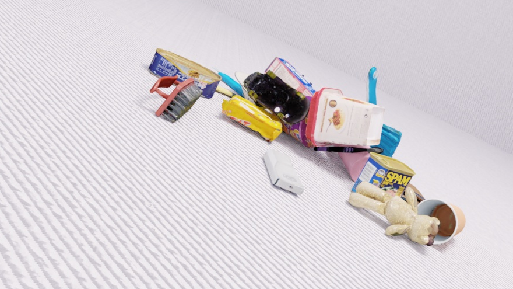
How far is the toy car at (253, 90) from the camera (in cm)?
115.9
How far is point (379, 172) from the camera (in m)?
0.969
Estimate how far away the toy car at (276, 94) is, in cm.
108.7
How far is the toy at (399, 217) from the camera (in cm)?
90.2
